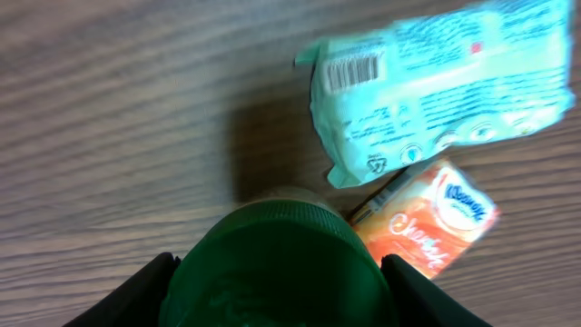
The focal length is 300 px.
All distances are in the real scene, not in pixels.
Input: What's the distance between point x=355, y=86 and point x=270, y=34?
Output: around 0.053 m
Input: Is point x=356, y=166 or is point x=70, y=310 the farther one from the camera?
Output: point x=70, y=310
Input: Depth reading at point x=51, y=292?
Output: around 0.187 m
Input: Estimate, in the real 3D scene, the distance from point x=51, y=292 to point x=356, y=166.
Output: around 0.207 m
Input: camera to point x=93, y=108 distance pls
Output: around 0.158 m
Input: is the camera less than 0.1 m away from point x=270, y=34
Output: no
Input: What's the z-distance of point x=355, y=86 from the camera?
Output: around 0.140 m
